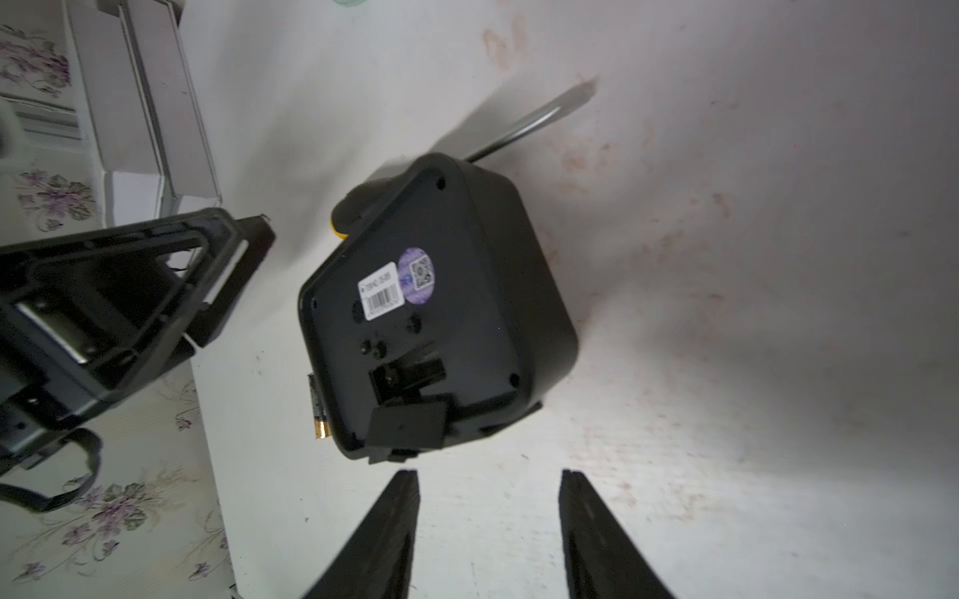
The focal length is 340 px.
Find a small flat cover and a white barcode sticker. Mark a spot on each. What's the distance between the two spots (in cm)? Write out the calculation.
Small flat cover: pixel (407, 423), depth ~ 15.2 cm
White barcode sticker: pixel (382, 291), depth ~ 16.1 cm
Gap across the image ~ 5.7 cm
Depth gap = 16.1 - 15.2 = 0.9 cm
Straight-line distance = sqrt(gap across the image**2 + depth gap**2) = sqrt(5.7**2 + 0.9**2) = 5.8 cm
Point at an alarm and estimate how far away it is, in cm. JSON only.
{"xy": [435, 305], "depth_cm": 14.0}
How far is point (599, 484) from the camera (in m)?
0.143
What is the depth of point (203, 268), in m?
0.150
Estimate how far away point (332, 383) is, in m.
0.198
